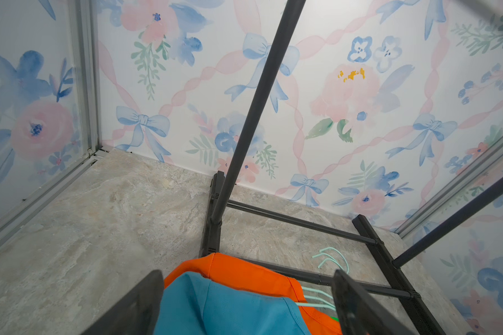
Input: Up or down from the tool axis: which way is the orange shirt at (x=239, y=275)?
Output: down
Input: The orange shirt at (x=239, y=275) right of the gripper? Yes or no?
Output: no
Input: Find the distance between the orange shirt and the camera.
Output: about 0.257 m
